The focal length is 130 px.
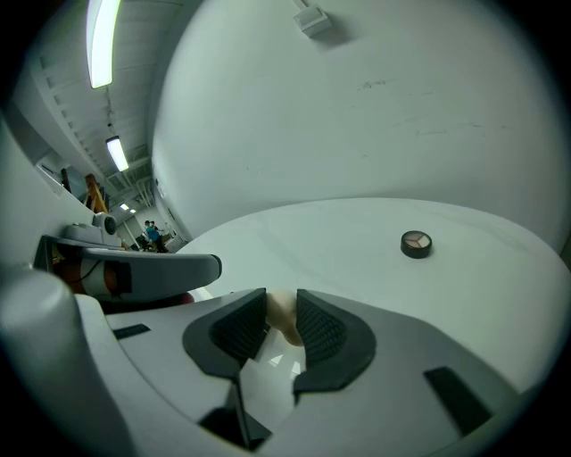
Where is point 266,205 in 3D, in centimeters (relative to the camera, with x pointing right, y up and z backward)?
(-8.9, 10.2, -69.7)

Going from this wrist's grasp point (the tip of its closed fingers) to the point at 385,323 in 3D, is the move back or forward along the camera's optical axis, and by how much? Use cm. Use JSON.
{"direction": "back", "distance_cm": 6.1}

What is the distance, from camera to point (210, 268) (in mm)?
100

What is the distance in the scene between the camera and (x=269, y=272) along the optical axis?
10.04 inches

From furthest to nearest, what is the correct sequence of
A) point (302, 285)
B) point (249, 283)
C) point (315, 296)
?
point (249, 283) > point (302, 285) > point (315, 296)

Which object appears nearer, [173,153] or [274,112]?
[274,112]

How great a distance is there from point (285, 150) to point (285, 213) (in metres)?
0.245

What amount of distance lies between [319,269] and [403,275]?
0.128 m

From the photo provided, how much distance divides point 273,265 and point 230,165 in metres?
0.658

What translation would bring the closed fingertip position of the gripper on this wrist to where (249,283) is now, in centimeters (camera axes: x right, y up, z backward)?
(-5.9, -6.0, -13.9)

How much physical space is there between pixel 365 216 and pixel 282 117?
43.2cm

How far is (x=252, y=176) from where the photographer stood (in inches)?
25.44

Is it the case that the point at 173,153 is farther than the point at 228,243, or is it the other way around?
the point at 173,153

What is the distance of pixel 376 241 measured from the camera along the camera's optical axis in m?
0.220

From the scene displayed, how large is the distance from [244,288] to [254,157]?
55.3cm

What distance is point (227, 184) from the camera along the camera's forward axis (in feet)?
2.651

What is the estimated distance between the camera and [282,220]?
1.537ft

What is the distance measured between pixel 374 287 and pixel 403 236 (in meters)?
0.104

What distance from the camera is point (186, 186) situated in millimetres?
1269

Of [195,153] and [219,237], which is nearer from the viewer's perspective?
[219,237]

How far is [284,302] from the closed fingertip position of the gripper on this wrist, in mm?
15

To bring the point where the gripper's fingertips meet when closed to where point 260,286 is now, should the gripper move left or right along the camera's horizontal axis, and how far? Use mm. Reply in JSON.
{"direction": "left", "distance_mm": 33}

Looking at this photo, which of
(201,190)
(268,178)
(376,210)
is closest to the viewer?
(376,210)

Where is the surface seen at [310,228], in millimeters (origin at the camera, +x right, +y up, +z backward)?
(72, -10, -347)

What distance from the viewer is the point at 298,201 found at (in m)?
0.568

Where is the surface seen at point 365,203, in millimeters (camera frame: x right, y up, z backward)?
(242, 65, -360)

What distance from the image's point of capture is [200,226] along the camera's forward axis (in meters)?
1.643
